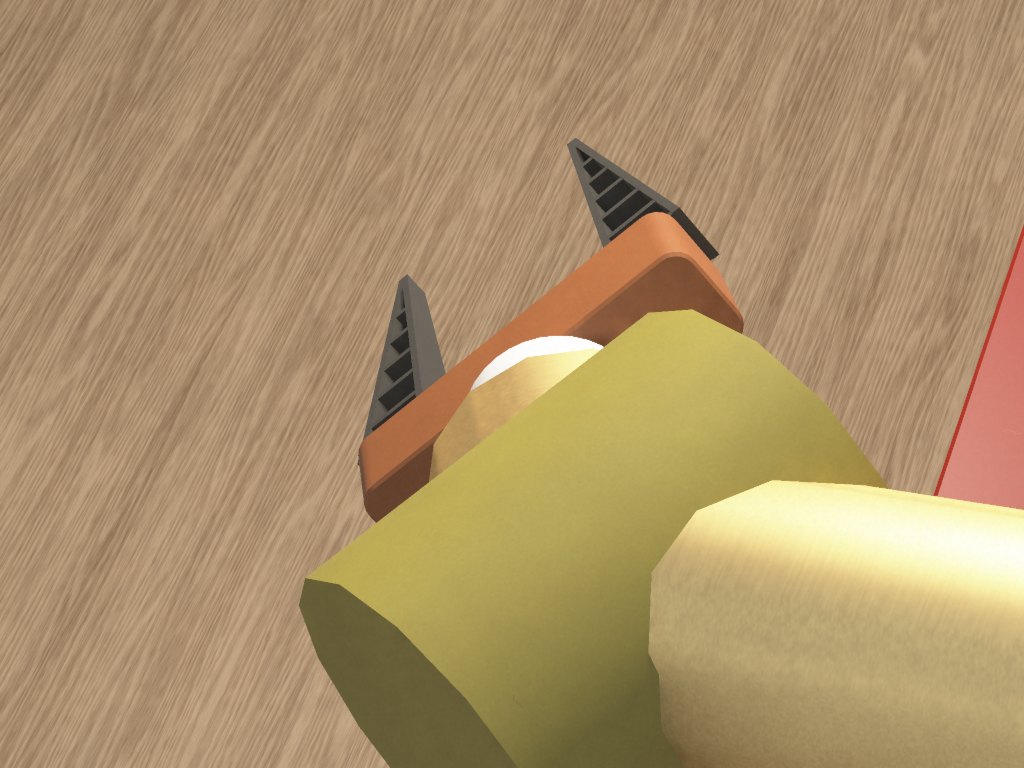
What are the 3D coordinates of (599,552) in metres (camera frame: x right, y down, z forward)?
(0.020, 0.038, 0.557)

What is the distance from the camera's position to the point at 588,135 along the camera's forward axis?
240.0 cm

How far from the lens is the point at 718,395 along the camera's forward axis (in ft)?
1.899

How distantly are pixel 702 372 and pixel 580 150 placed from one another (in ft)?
0.862

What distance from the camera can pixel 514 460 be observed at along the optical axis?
0.580m

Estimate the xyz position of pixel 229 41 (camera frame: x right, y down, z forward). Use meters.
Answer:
(-0.284, -0.345, 2.466)

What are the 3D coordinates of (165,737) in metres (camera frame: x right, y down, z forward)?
(-0.293, 0.298, 2.069)

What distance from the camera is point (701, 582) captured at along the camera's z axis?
0.549 metres

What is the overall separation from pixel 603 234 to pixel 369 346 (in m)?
1.526

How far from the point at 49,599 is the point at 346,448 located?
29.5 centimetres

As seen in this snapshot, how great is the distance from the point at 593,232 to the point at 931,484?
0.406 m

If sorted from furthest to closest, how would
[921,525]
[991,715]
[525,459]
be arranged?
[525,459] > [921,525] > [991,715]

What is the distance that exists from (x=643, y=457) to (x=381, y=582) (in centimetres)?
6.7

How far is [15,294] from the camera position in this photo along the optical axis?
2.307 metres

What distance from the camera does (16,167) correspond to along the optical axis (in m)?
2.385

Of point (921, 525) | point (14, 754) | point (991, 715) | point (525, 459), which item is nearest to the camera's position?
point (991, 715)

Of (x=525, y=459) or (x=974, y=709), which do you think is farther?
(x=525, y=459)

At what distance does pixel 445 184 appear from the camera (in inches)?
93.33

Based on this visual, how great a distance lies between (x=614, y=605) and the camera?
553 mm

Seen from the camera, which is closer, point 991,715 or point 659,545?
point 991,715

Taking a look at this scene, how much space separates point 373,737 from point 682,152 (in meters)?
1.799

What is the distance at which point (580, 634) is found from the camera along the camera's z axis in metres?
0.549
